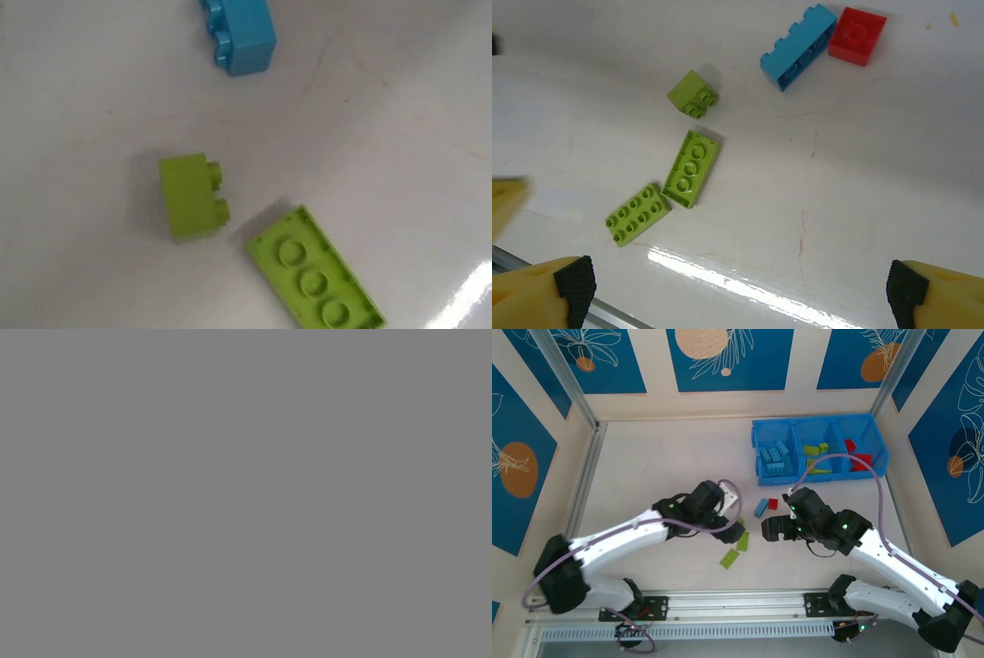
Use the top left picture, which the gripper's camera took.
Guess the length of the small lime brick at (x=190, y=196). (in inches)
1.3 inches

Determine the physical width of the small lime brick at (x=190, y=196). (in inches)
0.8 inches

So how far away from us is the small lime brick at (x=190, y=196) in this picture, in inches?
7.9 inches

